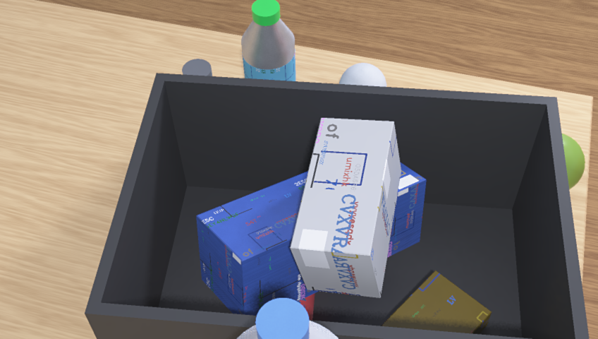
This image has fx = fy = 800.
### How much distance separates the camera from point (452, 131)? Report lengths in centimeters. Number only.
77.6

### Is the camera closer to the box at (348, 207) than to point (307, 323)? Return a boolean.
False

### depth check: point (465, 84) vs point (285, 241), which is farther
point (465, 84)

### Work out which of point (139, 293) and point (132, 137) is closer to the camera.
point (139, 293)

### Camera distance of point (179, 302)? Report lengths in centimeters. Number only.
80.2

